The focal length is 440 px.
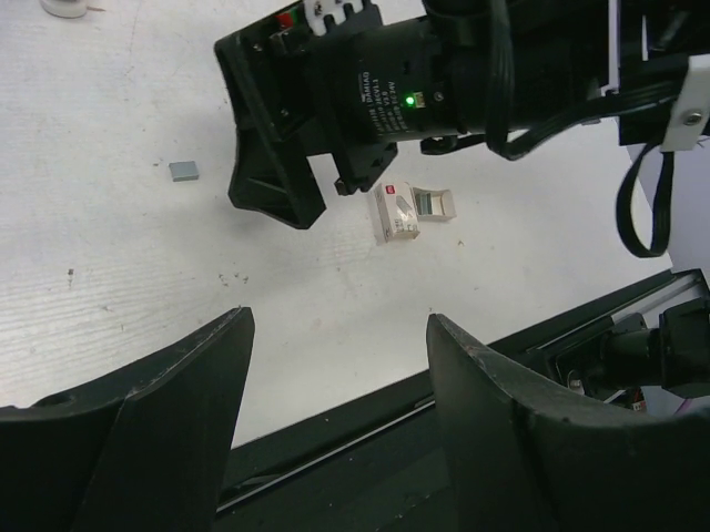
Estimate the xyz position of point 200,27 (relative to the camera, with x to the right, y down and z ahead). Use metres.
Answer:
(-0.131, -0.209, 0.370)

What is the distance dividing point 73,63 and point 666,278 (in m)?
0.770

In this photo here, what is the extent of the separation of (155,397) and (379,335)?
0.307 meters

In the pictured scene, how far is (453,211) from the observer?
1.468ft

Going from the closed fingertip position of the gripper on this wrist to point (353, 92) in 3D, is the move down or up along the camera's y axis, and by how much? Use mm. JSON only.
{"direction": "up", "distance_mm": 102}

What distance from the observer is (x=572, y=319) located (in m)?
0.511

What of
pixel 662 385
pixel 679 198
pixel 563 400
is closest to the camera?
pixel 563 400

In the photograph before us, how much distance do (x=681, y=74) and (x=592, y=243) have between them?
18.96 inches

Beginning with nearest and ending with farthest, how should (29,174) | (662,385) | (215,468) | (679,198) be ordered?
1. (215,468)
2. (29,174)
3. (662,385)
4. (679,198)

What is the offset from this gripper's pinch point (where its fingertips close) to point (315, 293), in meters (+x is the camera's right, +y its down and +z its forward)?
(-0.025, 0.001, 0.209)

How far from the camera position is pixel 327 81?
8.07 inches

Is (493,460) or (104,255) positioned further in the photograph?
(104,255)

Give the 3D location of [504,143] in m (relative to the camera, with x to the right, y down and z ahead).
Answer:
(0.064, -0.054, 0.183)

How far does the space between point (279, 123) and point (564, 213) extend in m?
0.465

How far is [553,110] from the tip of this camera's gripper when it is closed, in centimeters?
11.9

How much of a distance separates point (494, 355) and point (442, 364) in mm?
22

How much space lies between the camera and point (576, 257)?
54.4 centimetres

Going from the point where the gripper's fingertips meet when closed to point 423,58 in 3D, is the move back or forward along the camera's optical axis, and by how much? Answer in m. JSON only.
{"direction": "forward", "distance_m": 0.037}

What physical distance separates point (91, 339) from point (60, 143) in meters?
0.137

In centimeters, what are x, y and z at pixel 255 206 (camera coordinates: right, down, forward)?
(-6.1, -4.0, 27.4)

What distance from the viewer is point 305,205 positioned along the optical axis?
0.234 meters

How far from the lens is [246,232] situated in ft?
1.127

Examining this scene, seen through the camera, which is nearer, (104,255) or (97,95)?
(104,255)

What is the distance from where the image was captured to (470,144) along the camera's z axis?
0.234 meters

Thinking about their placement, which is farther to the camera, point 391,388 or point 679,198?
point 679,198

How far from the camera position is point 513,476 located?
0.067 m

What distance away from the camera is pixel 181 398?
0.091m
